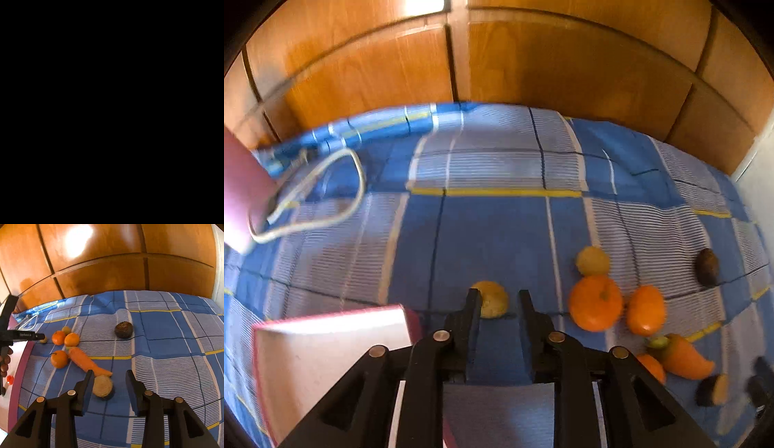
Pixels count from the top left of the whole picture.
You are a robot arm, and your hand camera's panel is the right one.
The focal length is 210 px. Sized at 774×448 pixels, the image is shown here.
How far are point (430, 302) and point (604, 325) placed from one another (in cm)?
12.1

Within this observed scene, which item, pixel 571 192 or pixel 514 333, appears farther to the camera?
pixel 571 192

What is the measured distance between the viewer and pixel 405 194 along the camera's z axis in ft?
0.609

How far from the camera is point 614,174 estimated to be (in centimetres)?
19.9

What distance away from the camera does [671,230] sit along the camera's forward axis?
0.586ft

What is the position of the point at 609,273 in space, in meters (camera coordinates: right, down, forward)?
(0.094, 0.028, 0.157)

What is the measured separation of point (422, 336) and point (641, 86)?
0.414 metres

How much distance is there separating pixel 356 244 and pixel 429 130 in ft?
0.586

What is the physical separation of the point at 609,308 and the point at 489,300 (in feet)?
0.258

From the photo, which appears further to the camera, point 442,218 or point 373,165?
point 373,165

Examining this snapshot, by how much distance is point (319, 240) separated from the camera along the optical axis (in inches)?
6.40

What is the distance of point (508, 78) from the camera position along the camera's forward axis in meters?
0.222

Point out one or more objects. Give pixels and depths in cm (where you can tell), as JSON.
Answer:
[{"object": "small yellow fruit", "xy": [494, 300], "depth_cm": 13.0}, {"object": "carrot", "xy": [688, 356]}, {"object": "white cable", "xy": [361, 179]}, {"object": "pink-edged white tray", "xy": [326, 344]}, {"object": "blue checked bedspread", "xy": [499, 235], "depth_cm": 17.2}, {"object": "dark round fruit", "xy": [708, 267]}]

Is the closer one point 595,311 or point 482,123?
point 595,311

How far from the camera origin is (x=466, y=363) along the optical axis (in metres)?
0.067

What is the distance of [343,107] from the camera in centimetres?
21.1

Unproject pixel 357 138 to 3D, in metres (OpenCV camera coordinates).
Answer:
(-0.217, -0.158, 0.249)

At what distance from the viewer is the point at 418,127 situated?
25.2 cm
